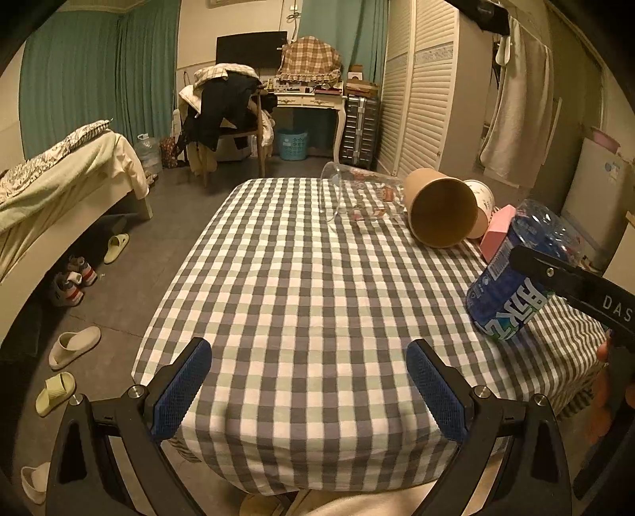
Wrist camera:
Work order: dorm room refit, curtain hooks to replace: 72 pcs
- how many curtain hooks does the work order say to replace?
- 72 pcs
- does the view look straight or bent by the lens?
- It looks bent, with the wide-angle curve you get from a fisheye lens.
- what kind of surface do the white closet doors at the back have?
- They have horizontal louvered slats.
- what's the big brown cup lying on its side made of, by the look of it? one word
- Paper
- Is it pixel (247, 471) or pixel (406, 284) that's farther from the camera? Format: JSON
- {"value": "pixel (406, 284)"}
- How much distance lies between pixel (281, 272) and pixel (206, 143), point to point (metres)? Format: JSON
- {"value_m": 1.52}
